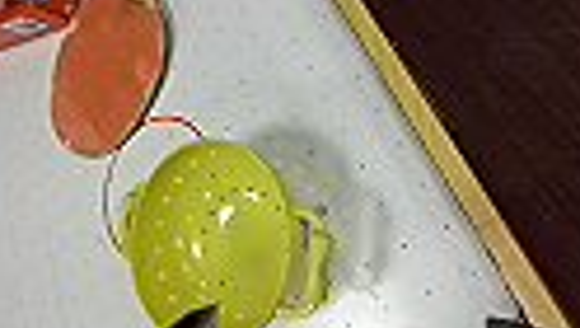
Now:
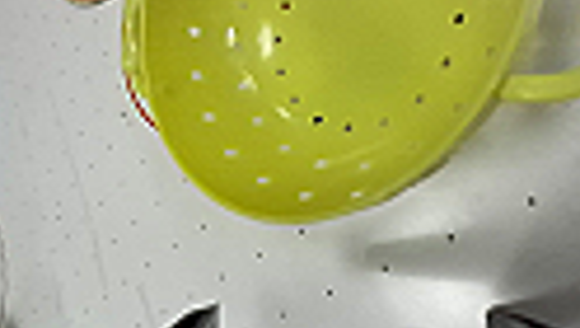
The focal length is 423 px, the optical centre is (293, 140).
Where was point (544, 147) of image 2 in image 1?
[317, 314]
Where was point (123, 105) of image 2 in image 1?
[101, 234]
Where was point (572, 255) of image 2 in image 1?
out of view
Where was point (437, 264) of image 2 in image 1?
out of view
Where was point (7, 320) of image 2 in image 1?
out of view
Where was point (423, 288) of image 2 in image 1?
out of view
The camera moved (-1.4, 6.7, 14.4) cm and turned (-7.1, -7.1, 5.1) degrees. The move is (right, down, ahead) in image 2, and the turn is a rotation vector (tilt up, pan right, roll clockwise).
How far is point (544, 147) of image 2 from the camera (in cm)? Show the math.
In image 1: (317, 314)
Lens distortion: small
Without the rotation = (317, 314) rotated by (7.1, 7.1, -5.1) degrees = (381, 253)
Parallax in x = 381 − 544 = -163 px
Pixels from centre = 381 − 293 = 88 px
Depth = (focal length × move right − pixels from centre × move ahead) / parallax = (423 × (-1.4) − 88 × 14.4) / (-163) = (-592.2 − 1267.2) / (-163) = -1859.4 / (-163) = 11.4 cm
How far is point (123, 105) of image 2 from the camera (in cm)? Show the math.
In image 1: (101, 234)
Lens distortion: small
Without the rotation = (101, 234) rotated by (7.1, 7.1, -5.1) degrees = (170, 191)
Parallax in y = 191 − 105 = 86 px
Pixels from centre = 191 − 140 = 51 px
Depth = (focal length × move down − pixels from centre × move ahead) / parallax = (423 × 6.7 − 51 × 14.4) / 86 = (2834.1 − 734.4) / 86 = 2099.7 / 86 = 24.4 cm
